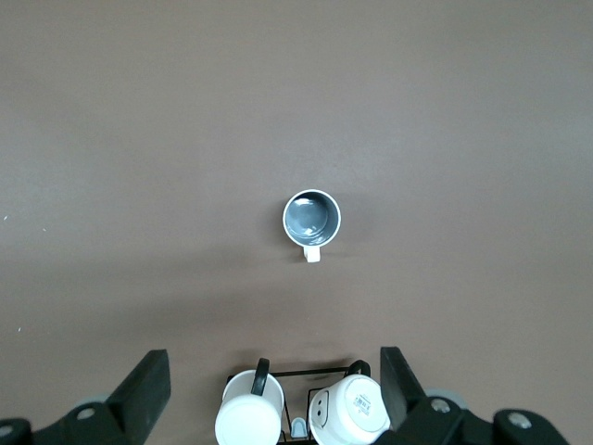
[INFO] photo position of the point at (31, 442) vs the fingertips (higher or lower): lower
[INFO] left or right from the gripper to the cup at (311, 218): right
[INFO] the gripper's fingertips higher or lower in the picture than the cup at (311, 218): lower
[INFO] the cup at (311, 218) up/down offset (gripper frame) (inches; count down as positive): -0.7
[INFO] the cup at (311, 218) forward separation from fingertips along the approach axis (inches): 17.2
